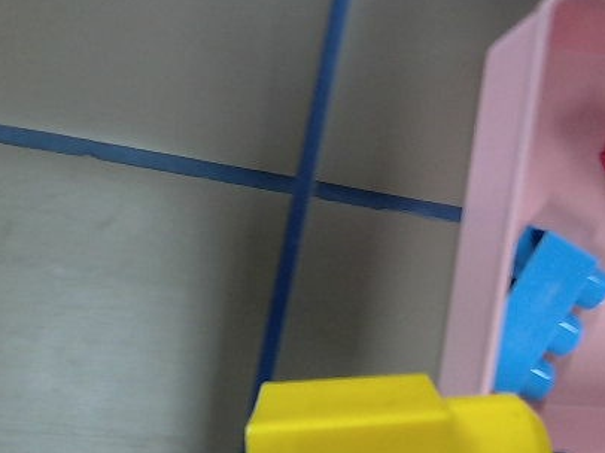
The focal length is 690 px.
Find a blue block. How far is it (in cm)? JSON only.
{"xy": [558, 276], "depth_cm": 40.1}
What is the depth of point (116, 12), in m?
0.38
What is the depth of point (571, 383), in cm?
44.4
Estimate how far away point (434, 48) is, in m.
0.41
